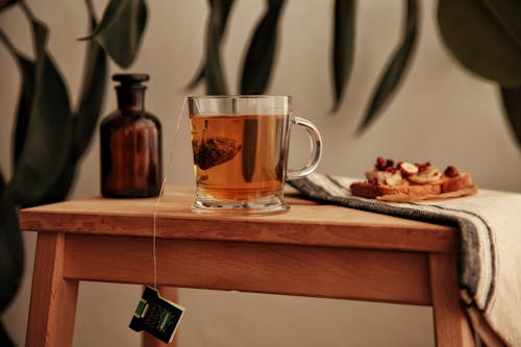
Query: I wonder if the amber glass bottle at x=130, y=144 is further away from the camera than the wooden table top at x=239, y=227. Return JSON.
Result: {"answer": true}
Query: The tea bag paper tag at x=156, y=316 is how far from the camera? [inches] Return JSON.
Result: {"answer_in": 31.6}
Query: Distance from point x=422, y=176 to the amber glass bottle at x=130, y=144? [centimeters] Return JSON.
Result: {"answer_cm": 28.0}
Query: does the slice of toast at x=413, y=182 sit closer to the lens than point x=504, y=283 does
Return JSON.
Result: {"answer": false}
